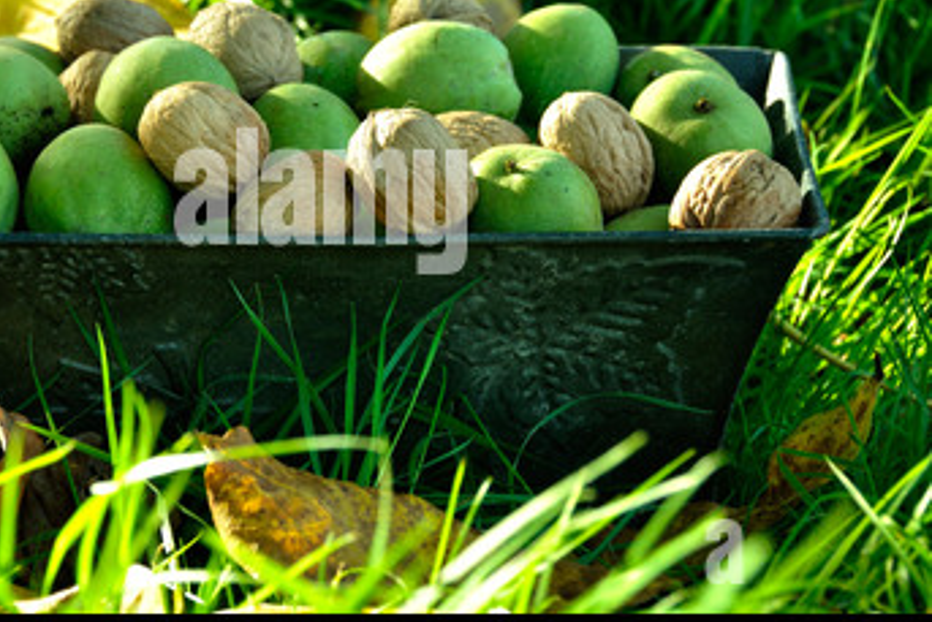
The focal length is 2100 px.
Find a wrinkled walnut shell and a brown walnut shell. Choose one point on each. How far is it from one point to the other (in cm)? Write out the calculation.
Wrinkled walnut shell: pixel (411, 172), depth ≈ 63.3 cm
Brown walnut shell: pixel (205, 137), depth ≈ 65.0 cm
Gap across the image ≈ 6.4 cm
Depth gap = 65.0 - 63.3 = 1.7 cm
Total distance = sqrt(gap across the image^2 + depth gap^2) = sqrt(6.4^2 + 1.7^2) = 6.6 cm
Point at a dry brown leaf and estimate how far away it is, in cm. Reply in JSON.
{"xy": [346, 520], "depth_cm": 60.0}
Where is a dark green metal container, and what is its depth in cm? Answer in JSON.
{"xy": [501, 324], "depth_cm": 64.0}
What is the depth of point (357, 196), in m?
0.647
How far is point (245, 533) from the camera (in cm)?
58.8
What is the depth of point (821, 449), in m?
0.678
